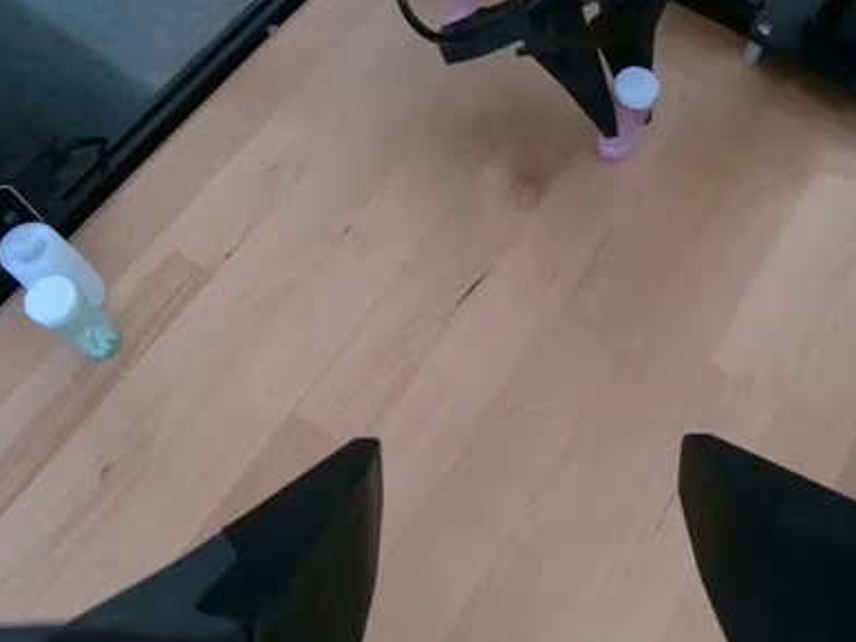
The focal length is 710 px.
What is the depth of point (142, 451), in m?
0.401
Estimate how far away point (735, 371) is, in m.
0.428
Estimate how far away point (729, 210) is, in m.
0.470
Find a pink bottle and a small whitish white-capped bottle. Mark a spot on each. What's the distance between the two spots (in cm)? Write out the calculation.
Pink bottle: at (636, 82), depth ≈ 43.1 cm
Small whitish white-capped bottle: at (62, 312), depth ≈ 36.7 cm
Gap across the image ≈ 34.4 cm
Depth gap = 43.1 - 36.7 = 6.4 cm
Straight-line distance = √(gap across the image² + depth gap²) = √(34.4² + 6.4²) = 35.0 cm
